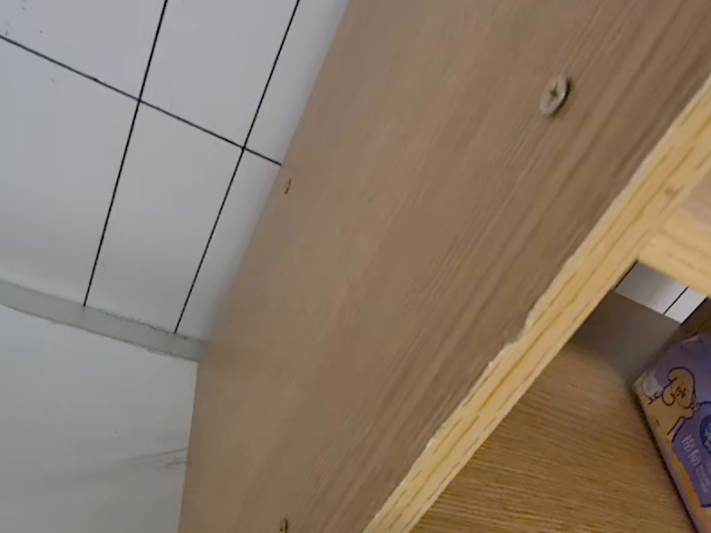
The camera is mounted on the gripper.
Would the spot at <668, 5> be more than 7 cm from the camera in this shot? yes
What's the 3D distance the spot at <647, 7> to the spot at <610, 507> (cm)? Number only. 23.2
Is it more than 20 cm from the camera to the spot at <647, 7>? no
